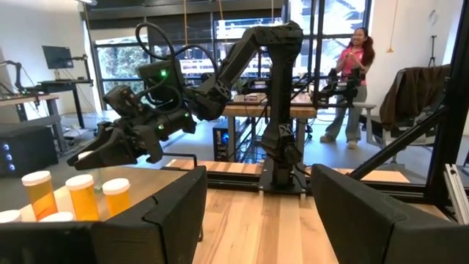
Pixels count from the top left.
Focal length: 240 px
Measured from the fingertips in the gripper frame, the white cap at (116, 186) lies 145mm left, 89mm down and 130mm forward.
